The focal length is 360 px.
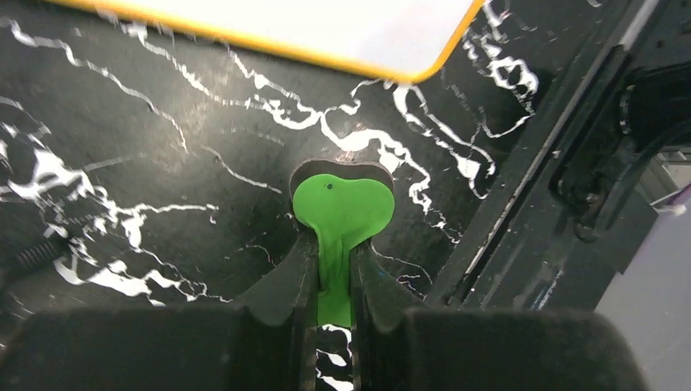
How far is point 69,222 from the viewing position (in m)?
0.193

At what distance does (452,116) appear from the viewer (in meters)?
0.255

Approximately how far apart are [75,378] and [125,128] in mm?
202

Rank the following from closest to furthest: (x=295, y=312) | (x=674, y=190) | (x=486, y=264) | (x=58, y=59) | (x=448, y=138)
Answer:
1. (x=295, y=312)
2. (x=58, y=59)
3. (x=448, y=138)
4. (x=486, y=264)
5. (x=674, y=190)

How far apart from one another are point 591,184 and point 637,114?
60 mm

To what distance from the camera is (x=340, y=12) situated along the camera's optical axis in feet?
0.739

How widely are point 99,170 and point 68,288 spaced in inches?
2.71

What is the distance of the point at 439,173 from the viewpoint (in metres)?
0.257

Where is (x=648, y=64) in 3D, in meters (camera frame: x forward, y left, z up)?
(0.297, -0.248, 0.107)

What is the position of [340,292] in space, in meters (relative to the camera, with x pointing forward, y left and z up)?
(0.131, 0.002, -0.035)

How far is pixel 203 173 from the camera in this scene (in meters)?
0.211

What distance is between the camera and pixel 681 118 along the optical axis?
0.251m

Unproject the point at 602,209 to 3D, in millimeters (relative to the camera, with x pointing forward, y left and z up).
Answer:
(291, -208, -11)

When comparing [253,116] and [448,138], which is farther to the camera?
[448,138]

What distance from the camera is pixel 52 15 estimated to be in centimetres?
18.2

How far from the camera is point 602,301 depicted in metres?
0.314

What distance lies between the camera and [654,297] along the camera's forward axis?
1.090 feet

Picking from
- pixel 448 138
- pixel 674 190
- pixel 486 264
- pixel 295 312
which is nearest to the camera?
pixel 295 312

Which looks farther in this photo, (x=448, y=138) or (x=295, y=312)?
(x=448, y=138)

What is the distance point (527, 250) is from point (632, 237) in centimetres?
11.0

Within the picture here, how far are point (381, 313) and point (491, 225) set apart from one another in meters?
0.233

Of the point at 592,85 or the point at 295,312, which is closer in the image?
the point at 295,312

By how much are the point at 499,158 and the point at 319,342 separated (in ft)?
0.608
